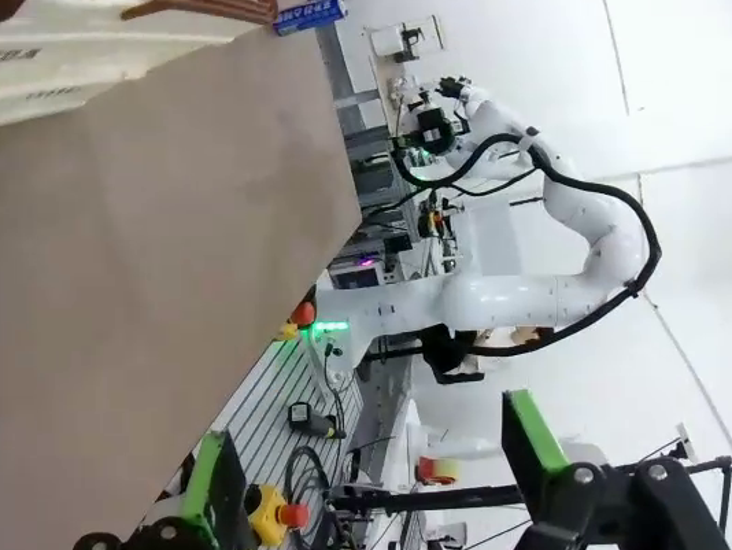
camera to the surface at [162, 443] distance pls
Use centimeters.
44.0 centimeters, roughly.
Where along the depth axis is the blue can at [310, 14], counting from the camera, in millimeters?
Its depth is about 873 millimeters.
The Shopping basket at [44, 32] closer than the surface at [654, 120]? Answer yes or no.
yes
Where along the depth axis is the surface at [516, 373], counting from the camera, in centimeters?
Roughly 343.1 centimeters.
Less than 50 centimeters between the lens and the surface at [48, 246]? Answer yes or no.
yes
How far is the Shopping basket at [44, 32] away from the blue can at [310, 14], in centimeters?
Around 82.1 centimeters, point to point.
